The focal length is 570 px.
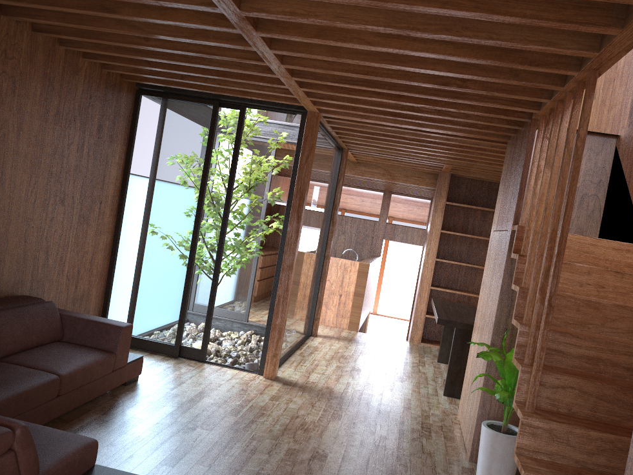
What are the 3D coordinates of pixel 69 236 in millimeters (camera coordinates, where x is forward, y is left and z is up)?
(4482, 1919, 7)

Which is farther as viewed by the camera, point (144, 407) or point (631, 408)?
point (144, 407)

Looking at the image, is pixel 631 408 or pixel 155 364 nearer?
pixel 631 408

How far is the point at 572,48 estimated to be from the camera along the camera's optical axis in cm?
238

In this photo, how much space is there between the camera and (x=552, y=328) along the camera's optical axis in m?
2.97

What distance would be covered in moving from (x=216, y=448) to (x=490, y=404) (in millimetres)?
1788

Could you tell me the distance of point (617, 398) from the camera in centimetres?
267

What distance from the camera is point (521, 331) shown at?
293 centimetres

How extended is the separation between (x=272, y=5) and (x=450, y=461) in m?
2.95

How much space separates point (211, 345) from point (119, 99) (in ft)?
8.78

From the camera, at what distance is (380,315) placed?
12310 millimetres

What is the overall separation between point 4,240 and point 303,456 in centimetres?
238

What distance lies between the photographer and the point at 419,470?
3.49 metres

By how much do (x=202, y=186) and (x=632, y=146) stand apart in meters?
3.41

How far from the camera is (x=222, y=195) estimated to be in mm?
5026

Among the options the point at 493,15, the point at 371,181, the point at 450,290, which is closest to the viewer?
the point at 493,15

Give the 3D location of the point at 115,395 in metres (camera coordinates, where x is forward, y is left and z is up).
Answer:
(3.92, 1.37, -1.08)

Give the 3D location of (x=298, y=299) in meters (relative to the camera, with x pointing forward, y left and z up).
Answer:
(5.82, 0.18, -0.63)

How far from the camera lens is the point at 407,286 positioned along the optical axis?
40.1ft

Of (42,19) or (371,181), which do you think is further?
(371,181)

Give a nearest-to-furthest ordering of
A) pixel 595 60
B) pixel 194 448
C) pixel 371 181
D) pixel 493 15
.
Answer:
1. pixel 493 15
2. pixel 595 60
3. pixel 194 448
4. pixel 371 181

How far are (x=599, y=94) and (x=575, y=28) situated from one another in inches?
140

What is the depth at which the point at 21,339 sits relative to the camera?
353cm
